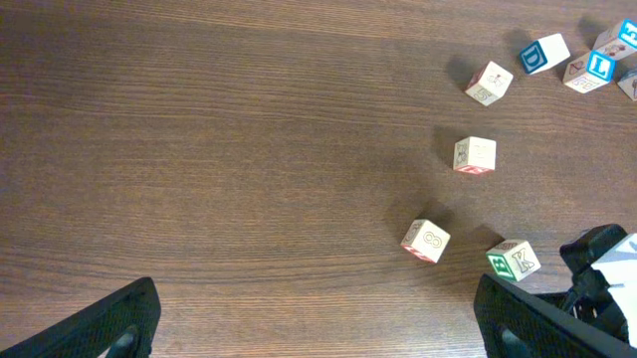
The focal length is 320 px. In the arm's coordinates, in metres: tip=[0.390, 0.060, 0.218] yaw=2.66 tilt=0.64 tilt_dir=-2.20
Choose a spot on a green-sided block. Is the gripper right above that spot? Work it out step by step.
Green-sided block: pixel (514, 260)
Where the gripper would land: (292, 254)
Gap right in the picture ~ 0.216 m
Gap up in the picture ~ -0.005 m
Picture right, in the arm's axes = (cos(yaw), sin(yaw)) = (cos(2.66), sin(2.66)) = (-0.886, 0.463)
Picture up, in the arm's axes = (-sin(yaw), cos(yaw)) = (-0.463, -0.886)
Move = gap right * picture right + gap up * picture up = 0.216 * (-0.886, 0.463) + (-0.005) * (-0.463, -0.886) = (-0.189, 0.104) m
New position = tip + move = (0.390, 0.060) + (-0.189, 0.104) = (0.201, 0.164) m
Length of the move = sqrt((-0.189)**2 + 0.104**2) = 0.216 m
Lined up (within 0.02 m)? 0.216 >= 0.02, so no
